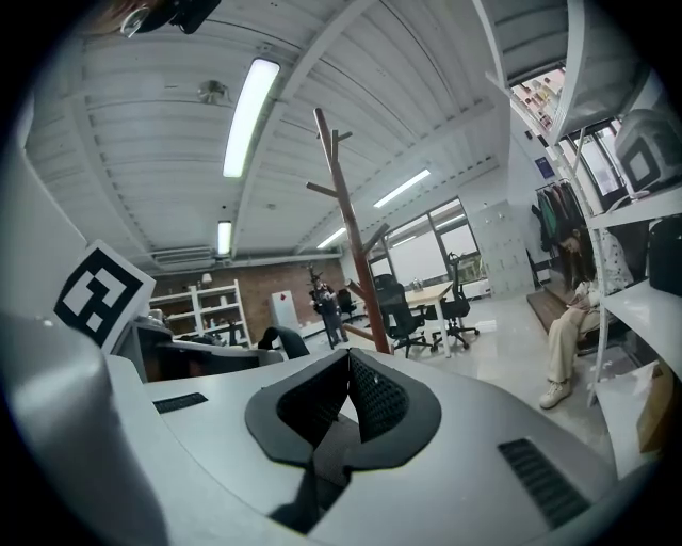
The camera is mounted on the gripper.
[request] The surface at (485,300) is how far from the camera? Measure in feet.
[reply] 9.0
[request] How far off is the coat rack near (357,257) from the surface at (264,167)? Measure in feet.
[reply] 7.4
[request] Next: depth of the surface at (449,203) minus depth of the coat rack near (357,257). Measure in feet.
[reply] 9.7
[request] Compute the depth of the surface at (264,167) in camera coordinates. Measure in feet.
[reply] 5.9
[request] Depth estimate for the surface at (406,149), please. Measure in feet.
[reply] 6.9
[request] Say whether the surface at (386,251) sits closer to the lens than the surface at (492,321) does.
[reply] Nope.
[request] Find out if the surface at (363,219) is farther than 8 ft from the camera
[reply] Yep.
